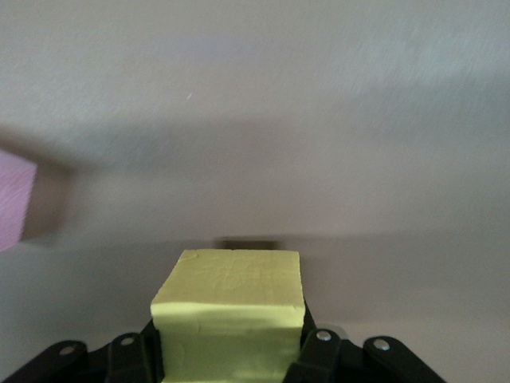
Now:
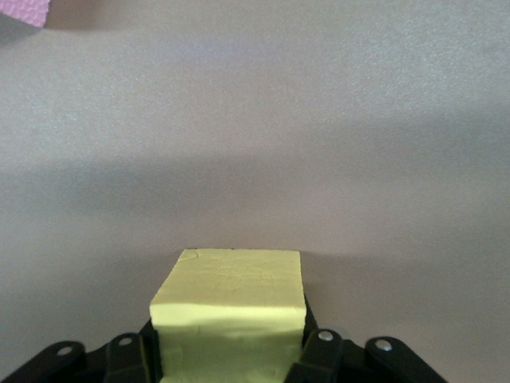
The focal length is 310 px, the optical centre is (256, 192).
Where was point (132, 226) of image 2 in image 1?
hidden
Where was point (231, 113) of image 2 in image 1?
hidden
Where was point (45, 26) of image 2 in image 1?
[19, 242]
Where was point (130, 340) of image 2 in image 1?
on the gripper
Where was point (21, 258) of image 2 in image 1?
out of view
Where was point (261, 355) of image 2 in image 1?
moved
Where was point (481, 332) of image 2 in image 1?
out of view
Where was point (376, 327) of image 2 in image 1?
out of view
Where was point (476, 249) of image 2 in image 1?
out of view
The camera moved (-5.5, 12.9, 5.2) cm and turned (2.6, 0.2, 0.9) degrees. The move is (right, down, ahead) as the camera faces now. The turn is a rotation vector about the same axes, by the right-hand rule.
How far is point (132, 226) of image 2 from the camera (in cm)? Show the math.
Same point in image 1: hidden, so can't triangulate
Depth by eye ≈ 17.4 cm
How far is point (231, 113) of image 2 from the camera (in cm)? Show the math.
Same point in image 1: hidden, so can't triangulate
Depth by eye ≈ 15.6 cm
